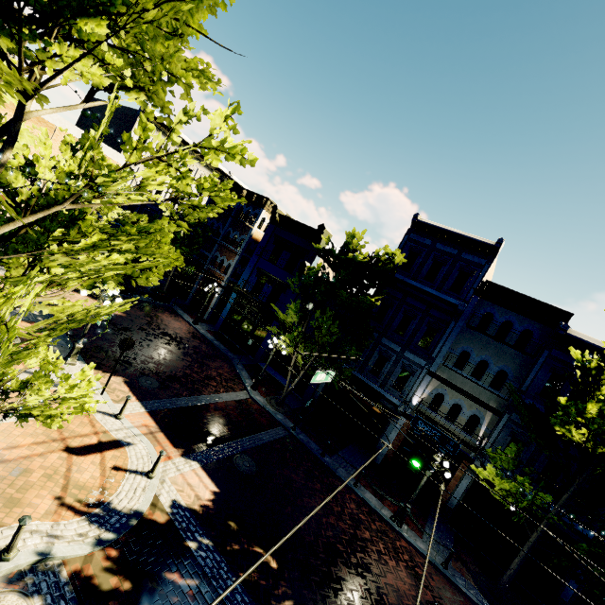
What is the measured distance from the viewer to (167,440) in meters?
10.9

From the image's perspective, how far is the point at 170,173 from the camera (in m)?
3.95

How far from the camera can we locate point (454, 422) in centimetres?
1684

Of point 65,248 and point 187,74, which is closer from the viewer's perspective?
point 187,74

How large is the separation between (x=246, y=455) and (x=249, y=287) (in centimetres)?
1494

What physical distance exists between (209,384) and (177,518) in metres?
8.37

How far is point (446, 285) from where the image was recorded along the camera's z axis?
1817 centimetres

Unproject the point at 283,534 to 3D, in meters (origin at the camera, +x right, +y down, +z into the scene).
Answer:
(-0.62, 7.43, 9.69)

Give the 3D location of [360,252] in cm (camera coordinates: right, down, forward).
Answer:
(323, -275, 1678)

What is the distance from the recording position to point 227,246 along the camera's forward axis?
90.2 ft

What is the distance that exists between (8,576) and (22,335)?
5425 millimetres

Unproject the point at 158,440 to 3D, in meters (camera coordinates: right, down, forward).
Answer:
(-5.10, 4.87, 10.71)

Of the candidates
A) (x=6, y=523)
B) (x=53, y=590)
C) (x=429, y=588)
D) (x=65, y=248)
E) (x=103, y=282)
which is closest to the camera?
(x=65, y=248)

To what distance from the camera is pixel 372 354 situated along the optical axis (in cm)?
1928

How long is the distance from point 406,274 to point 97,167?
18.1 m

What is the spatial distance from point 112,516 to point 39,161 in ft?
26.4

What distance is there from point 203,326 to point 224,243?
7.98 m

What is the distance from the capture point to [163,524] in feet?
26.3

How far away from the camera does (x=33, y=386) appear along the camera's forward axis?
5.66 metres

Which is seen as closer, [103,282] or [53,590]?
[103,282]

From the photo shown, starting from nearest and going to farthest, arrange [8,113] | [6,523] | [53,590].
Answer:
[53,590] → [6,523] → [8,113]

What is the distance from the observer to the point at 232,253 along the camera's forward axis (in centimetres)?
2703

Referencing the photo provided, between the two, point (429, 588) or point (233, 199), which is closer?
point (233, 199)
